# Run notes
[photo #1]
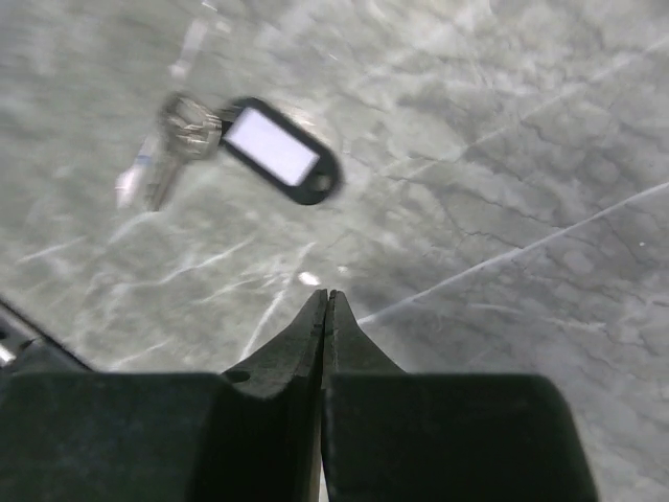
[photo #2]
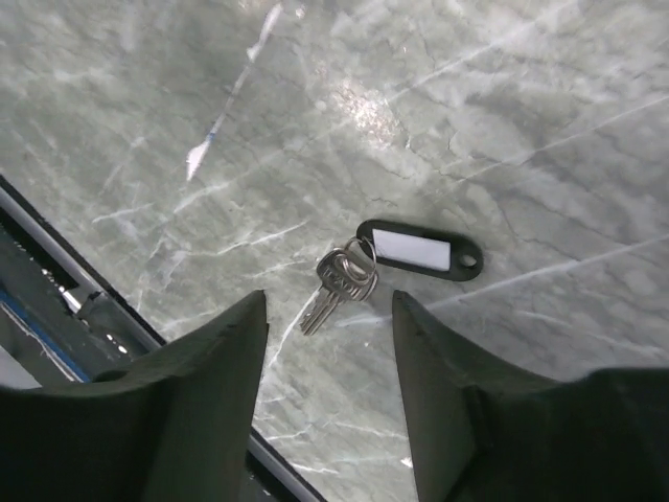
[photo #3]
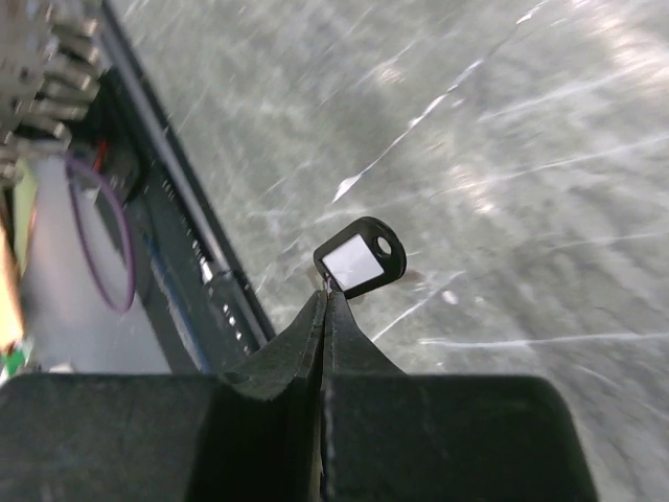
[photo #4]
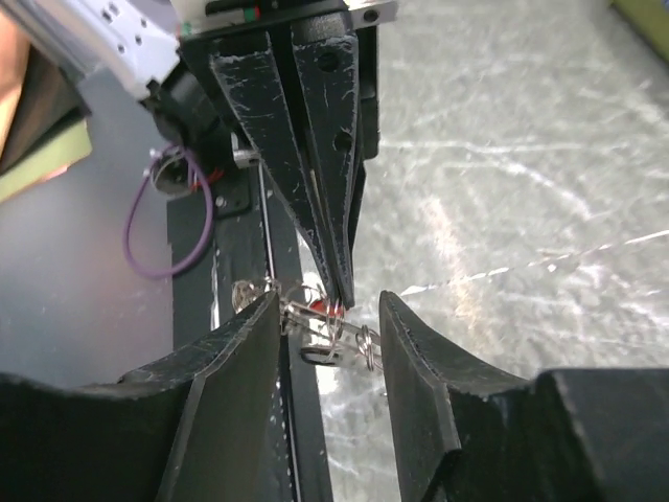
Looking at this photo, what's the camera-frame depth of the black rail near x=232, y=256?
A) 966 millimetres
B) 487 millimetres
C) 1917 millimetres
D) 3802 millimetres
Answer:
B) 487 millimetres
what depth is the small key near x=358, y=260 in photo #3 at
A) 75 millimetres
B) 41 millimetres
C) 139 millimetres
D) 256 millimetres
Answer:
C) 139 millimetres
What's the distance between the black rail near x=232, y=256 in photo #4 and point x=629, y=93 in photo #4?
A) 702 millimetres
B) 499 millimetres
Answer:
B) 499 millimetres
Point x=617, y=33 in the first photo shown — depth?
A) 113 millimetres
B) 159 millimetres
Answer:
A) 113 millimetres
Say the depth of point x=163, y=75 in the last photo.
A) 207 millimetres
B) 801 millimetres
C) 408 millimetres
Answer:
C) 408 millimetres
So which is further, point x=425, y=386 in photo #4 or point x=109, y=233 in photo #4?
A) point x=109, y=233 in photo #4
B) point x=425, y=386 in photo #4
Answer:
A) point x=109, y=233 in photo #4
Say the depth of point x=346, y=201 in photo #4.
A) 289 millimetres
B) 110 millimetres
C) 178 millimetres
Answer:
C) 178 millimetres
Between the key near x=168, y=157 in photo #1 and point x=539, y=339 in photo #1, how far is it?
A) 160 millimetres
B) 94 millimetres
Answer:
A) 160 millimetres
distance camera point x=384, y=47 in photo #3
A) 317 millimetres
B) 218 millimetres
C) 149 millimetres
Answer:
B) 218 millimetres
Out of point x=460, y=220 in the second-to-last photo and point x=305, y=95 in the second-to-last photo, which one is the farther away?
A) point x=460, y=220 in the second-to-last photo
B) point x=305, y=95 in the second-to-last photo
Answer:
B) point x=305, y=95 in the second-to-last photo
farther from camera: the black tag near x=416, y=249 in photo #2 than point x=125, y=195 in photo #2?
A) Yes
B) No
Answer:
B) No
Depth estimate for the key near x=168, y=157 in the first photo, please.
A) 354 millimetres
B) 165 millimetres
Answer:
B) 165 millimetres
